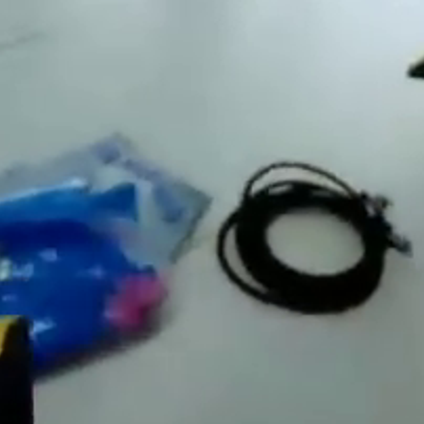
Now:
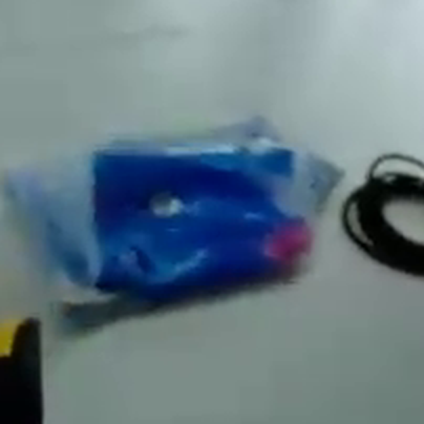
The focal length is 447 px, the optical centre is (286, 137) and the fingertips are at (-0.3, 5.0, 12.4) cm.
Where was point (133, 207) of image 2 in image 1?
out of view
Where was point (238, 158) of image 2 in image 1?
[74, 201]
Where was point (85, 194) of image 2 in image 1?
out of view
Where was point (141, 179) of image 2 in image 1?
out of view
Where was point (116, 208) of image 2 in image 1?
out of view
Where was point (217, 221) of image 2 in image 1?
[52, 283]
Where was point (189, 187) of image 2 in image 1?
[21, 245]
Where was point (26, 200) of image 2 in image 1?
out of view
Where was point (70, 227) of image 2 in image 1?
out of view
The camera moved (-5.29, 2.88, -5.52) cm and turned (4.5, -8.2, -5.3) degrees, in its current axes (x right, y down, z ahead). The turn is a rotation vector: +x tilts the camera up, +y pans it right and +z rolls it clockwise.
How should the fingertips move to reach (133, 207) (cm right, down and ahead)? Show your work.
Match in image 1: out of view, so can't triangulate
Estimated depth ≈ 23.2 cm
Right of the camera ≈ -8.3 cm
Down from the camera ≈ 3.9 cm
From the fingertips = (right, down, depth) - fingertips = (-8.3, 3.9, 23.2) - (-0.3, 5.0, 12.4) = (-8.0, -1.1, 10.8) cm
Between the fingers? no
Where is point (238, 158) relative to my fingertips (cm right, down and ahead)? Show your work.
Match in image 1: (74, 201)
Lens distortion: too large to triangulate
Estimated depth ≈ 27.6 cm
Right of the camera = (x - centre x) × depth / focal length = (238 - 286) × 27.6 / 447 = -3.0 cm
Down from the camera = (y - centre y) × depth / focal length = (158 - 137) × 27.6 / 447 = 1.3 cm
From the fingertips = (right, down, depth) - fingertips = (-3.0, 1.3, 27.6) - (-0.3, 5.0, 12.4) = (-2.7, -3.7, 15.2) cm
Between the fingers? no
